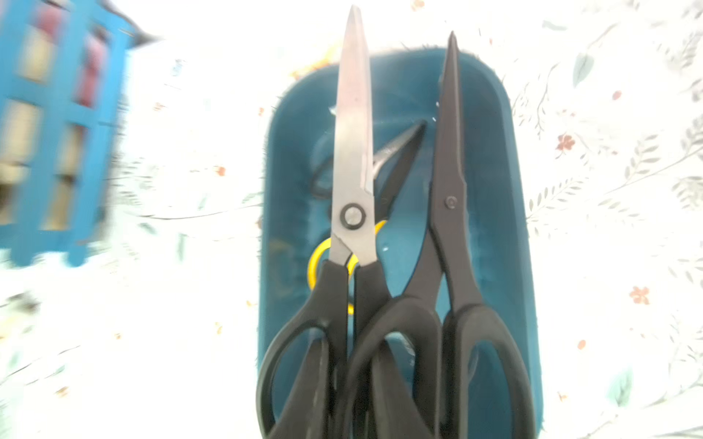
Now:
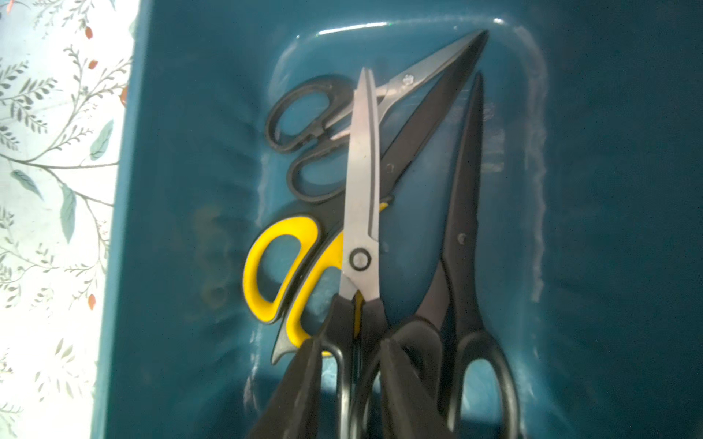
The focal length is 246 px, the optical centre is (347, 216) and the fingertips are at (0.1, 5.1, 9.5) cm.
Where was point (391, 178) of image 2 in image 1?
[385, 206]
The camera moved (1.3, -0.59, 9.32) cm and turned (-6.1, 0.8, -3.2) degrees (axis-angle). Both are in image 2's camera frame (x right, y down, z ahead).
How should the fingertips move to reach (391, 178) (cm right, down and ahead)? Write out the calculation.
In image 1: (385, 206)
Lens distortion: small, but non-square pixels can throw off triangulation
Depth ≈ 12.3 cm
Right of the camera = (x − centre x) × depth ÷ focal length = (391 − 347) × 12.3 ÷ 246 = 2.2 cm
Down from the camera = (y − centre y) × depth ÷ focal length = (178 − 216) × 12.3 ÷ 246 = -1.9 cm
From the fingertips = (right, down, depth) − fingertips = (2.2, -1.9, 12.3) − (0.1, 5.1, 9.5) = (2.1, -7.0, 2.8) cm
Between the fingers? no
